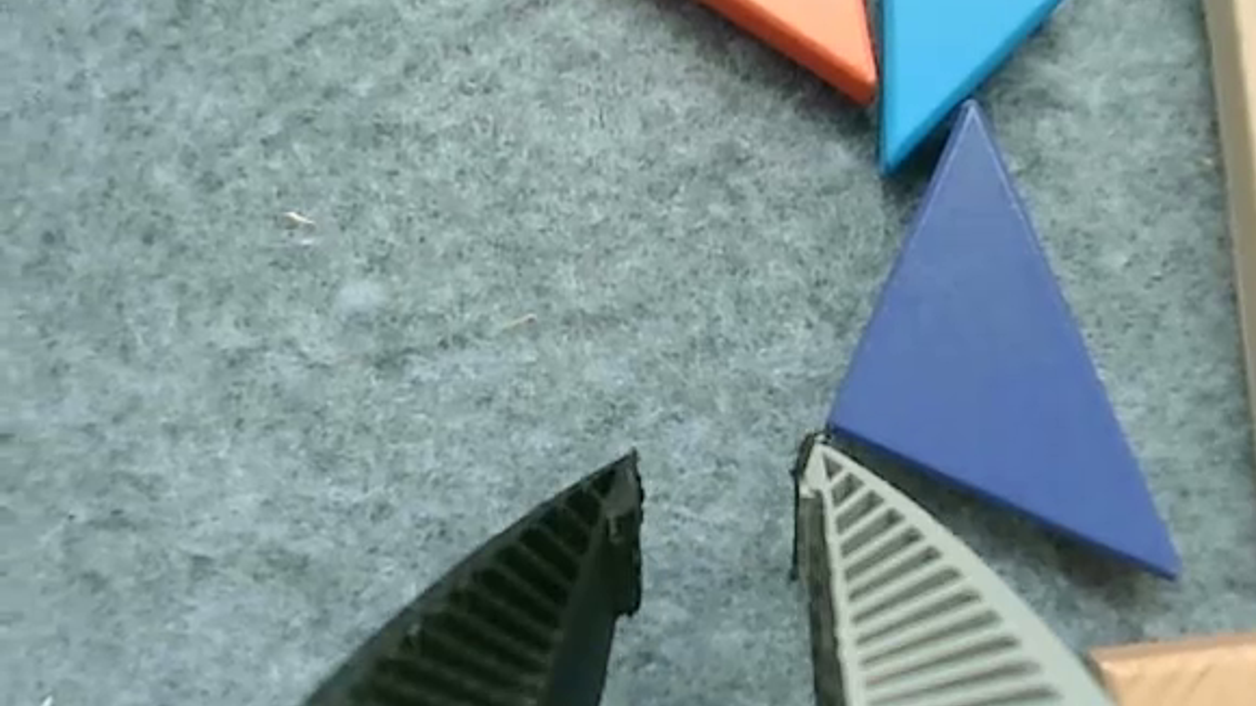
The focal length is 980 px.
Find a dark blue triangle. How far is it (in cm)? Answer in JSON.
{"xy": [975, 384], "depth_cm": 12.4}
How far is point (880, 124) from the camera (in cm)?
13.9
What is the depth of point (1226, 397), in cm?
13.1
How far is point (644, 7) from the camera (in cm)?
14.6
